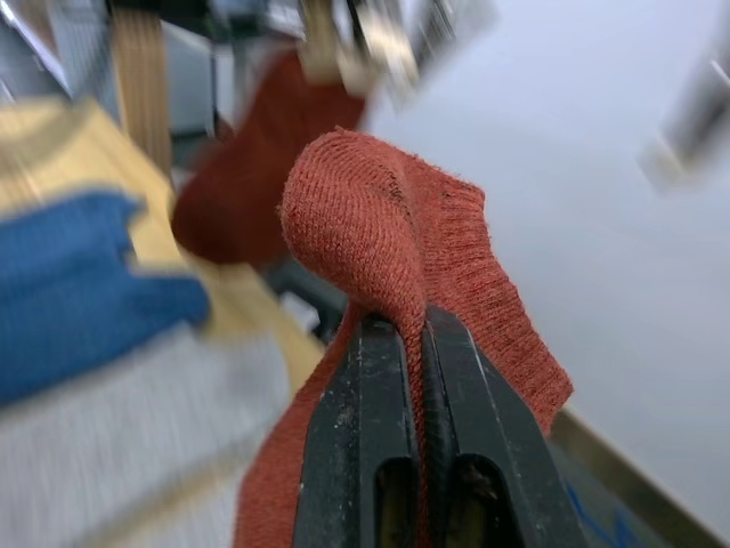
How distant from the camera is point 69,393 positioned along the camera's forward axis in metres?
0.269

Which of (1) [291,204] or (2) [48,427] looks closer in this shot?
(1) [291,204]

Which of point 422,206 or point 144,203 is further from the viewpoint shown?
point 144,203

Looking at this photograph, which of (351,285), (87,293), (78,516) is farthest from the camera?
(87,293)

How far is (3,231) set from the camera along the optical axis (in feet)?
1.127

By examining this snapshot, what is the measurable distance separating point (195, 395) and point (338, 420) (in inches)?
9.93

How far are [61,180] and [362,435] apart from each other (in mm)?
480

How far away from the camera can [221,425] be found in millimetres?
275

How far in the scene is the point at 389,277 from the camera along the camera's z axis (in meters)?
0.087

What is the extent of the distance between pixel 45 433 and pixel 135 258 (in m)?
0.151

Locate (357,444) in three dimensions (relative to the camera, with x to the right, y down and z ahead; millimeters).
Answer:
(-1, 24, 61)

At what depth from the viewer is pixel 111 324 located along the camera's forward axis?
30.4 cm

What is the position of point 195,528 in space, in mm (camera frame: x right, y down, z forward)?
(-89, 133, 229)

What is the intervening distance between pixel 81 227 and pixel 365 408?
1.263 ft

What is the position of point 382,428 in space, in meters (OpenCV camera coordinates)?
(0.002, 0.022, 0.062)

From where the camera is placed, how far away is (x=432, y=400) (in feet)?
0.225

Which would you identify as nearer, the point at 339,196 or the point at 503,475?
the point at 503,475

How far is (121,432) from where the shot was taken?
0.257m

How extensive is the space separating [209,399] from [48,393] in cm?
9.3

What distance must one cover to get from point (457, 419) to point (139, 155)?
51.9cm

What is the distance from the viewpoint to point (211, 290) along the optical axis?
0.355 metres

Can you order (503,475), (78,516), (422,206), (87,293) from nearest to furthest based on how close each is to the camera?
(503,475) → (422,206) → (78,516) → (87,293)

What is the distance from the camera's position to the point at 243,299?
35.9 centimetres
